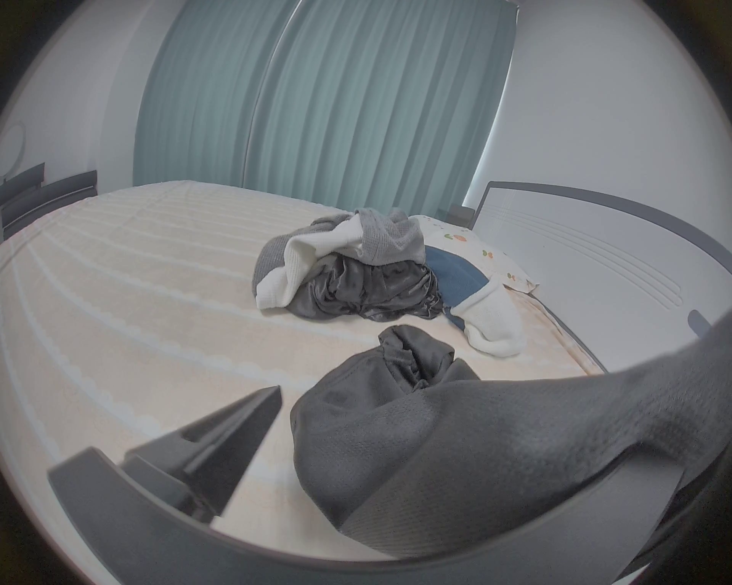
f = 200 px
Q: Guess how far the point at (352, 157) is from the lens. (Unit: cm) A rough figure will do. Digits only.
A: 124
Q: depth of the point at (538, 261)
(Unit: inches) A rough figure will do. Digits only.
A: 23
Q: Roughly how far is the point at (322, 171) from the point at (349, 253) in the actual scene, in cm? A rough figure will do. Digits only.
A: 138
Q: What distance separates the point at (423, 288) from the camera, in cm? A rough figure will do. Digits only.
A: 31
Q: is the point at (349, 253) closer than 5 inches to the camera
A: No.
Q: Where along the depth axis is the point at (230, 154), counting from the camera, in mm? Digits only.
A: 1182
